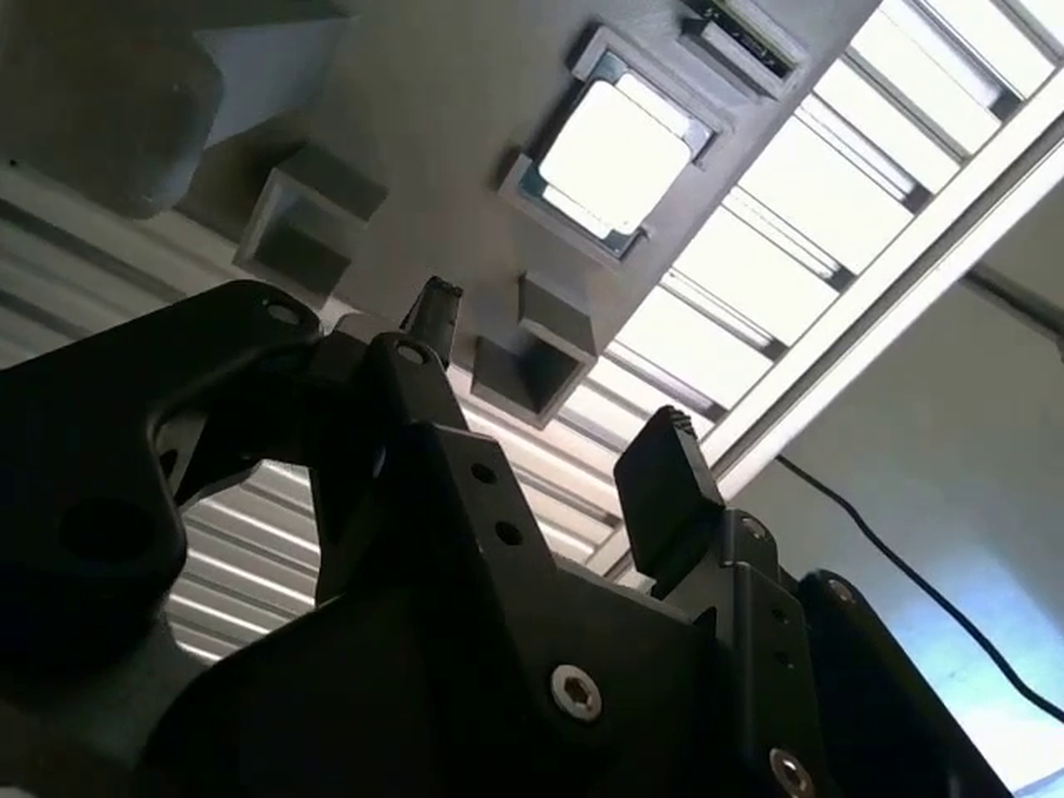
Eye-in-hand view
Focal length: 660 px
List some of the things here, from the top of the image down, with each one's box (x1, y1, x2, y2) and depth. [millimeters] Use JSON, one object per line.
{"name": "white square module", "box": [539, 81, 692, 234], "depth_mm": 225}
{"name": "gray plastic block", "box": [234, 146, 386, 308], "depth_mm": 252}
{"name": "gray plastic block", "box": [470, 274, 598, 429], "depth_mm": 237}

